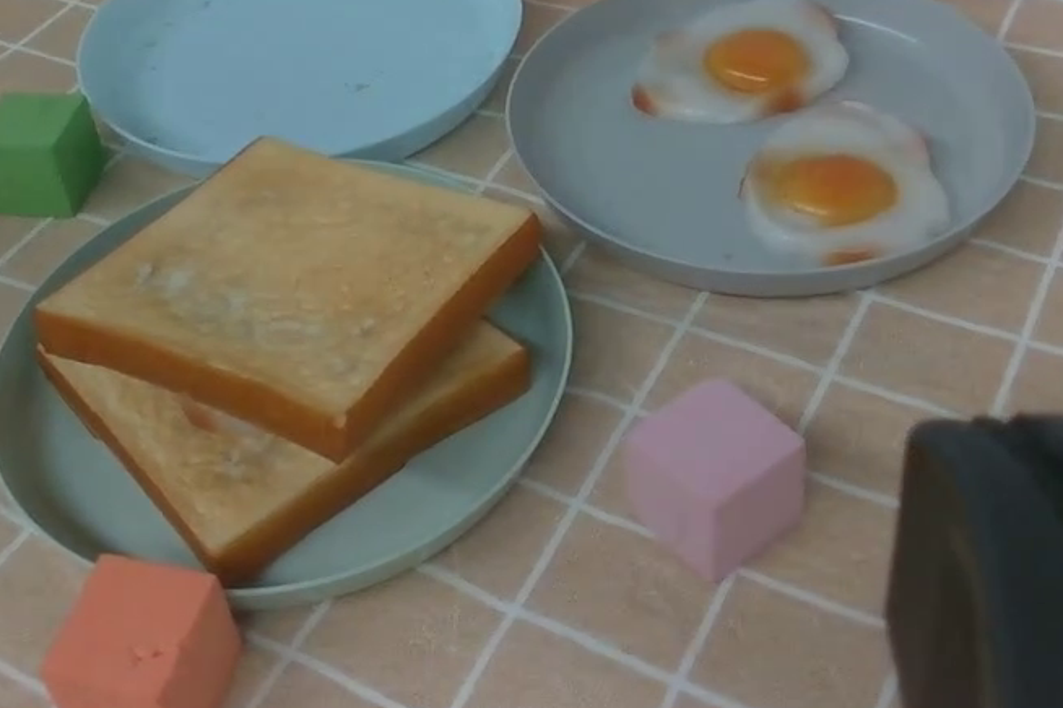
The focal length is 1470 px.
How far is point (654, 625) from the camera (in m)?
0.40
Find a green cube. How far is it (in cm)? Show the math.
Pixel: (33, 150)
Edges: (36, 94), (36, 216)
Apparent span = 216 - 94 = 122 px
Real span ≈ 4.6 cm
Distance = focal length × real span / apparent span = 1470 × 4.6 / 122 = 55.4 cm
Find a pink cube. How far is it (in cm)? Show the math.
Pixel: (712, 458)
Edges: (654, 412), (778, 536)
Apparent span = √((778 - 654)² + (536 - 412)²) = 175 px
Real span ≈ 4.8 cm
Distance = focal length × real span / apparent span = 1470 × 4.8 / 175 = 40.3 cm
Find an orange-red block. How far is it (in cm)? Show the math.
Pixel: (142, 661)
Edges: (52, 643), (239, 643)
Apparent span = 239 - 52 = 187 px
Real span ≈ 4.8 cm
Distance = focal length × real span / apparent span = 1470 × 4.8 / 187 = 37.7 cm
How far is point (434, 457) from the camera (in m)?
0.45
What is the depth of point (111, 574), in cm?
38.8
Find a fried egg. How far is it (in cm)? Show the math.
Pixel: (748, 60)
Edges: (630, 97), (837, 35)
Apparent span = √((837 - 630)² + (97 - 35)²) = 216 px
Real span ≈ 8.6 cm
Distance = focal length × real span / apparent span = 1470 × 8.6 / 216 = 58.5 cm
